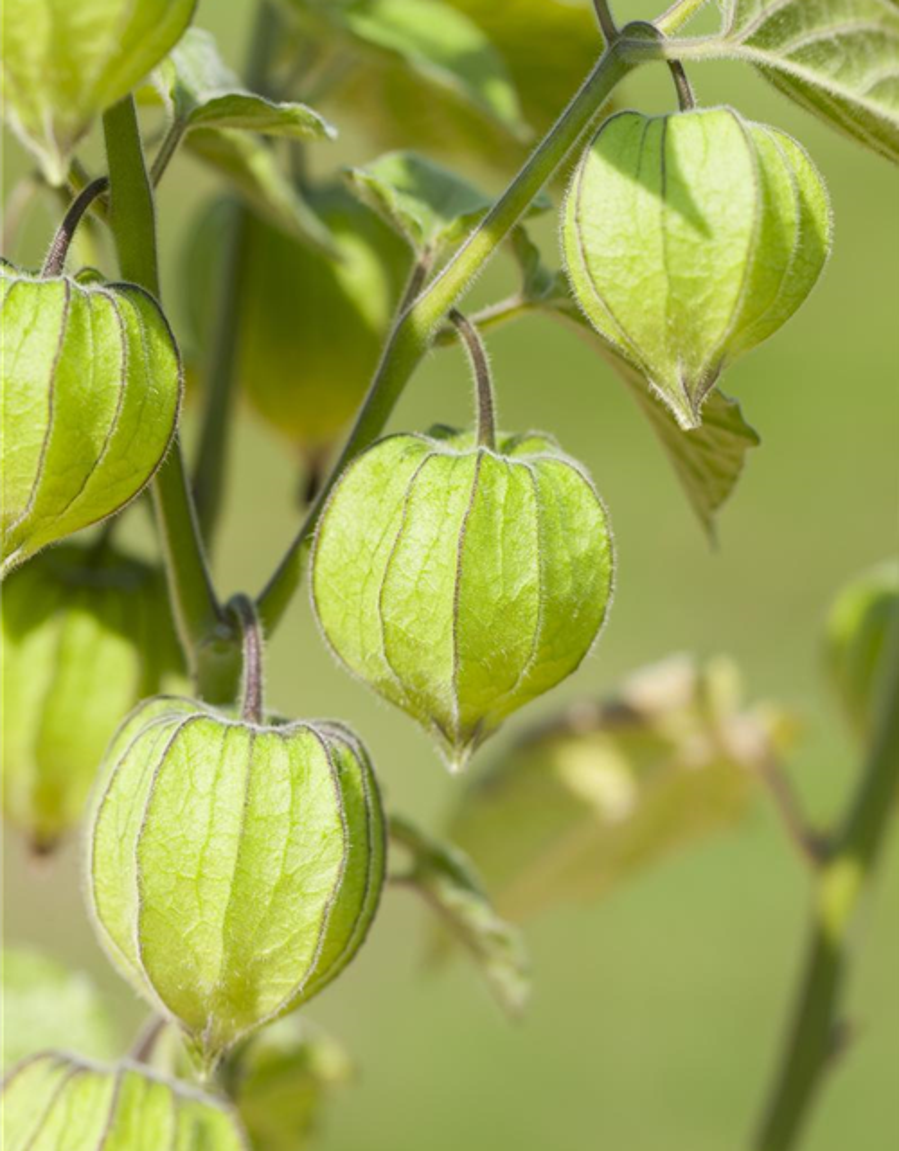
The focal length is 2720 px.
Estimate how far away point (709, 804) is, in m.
0.454
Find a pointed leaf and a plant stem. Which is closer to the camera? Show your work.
Pointed leaf: pixel (466, 912), depth ≈ 32.4 cm
Plant stem: pixel (168, 475), depth ≈ 27.4 cm
Compare the depths: 27.4 < 32.4
Closer to the camera: plant stem
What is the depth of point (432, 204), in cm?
29.9
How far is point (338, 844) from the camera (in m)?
0.268
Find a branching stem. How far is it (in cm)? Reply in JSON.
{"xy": [479, 378], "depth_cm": 28.0}
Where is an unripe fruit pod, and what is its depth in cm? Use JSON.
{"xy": [232, 864], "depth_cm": 26.7}
